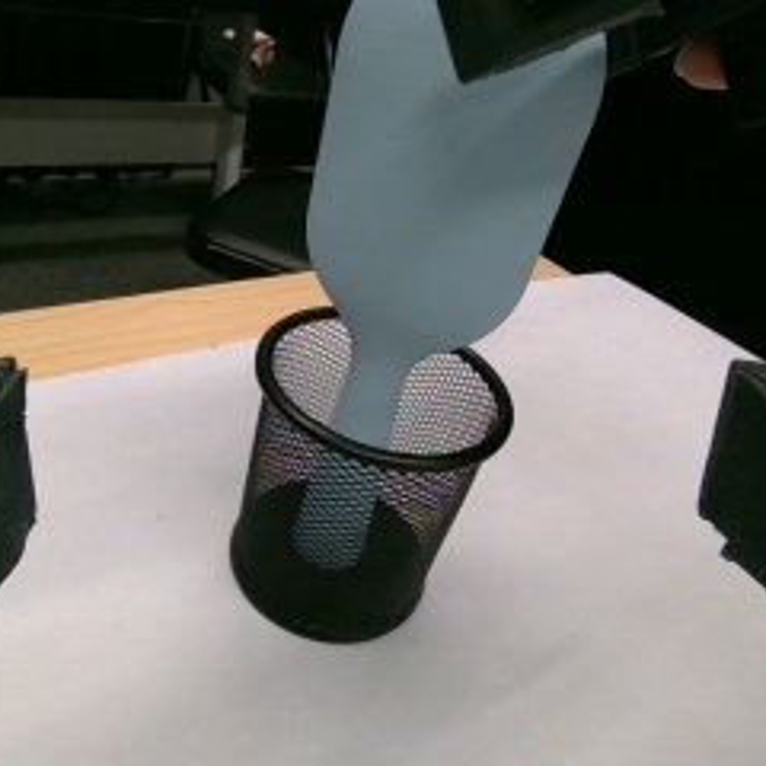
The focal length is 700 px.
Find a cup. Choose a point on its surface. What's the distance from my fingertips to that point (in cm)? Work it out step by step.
Where the fingertips would meet: at (381, 429), depth ≈ 11.4 cm
Cup: at (371, 480), depth ≈ 21.3 cm
Forward = object depth − fingertip depth = 21.3 − 11.4 = 9.9 cm
Right of the fingertips ≈ 0.6 cm
Down from the fingertips ≈ 2.2 cm
Total distance = √(forward² + right² + down²) = √(9.9² + 0.6² + 2.2²) = 10.2 cm
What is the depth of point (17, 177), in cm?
202.6
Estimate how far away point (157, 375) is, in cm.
37.8
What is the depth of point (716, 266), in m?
0.719
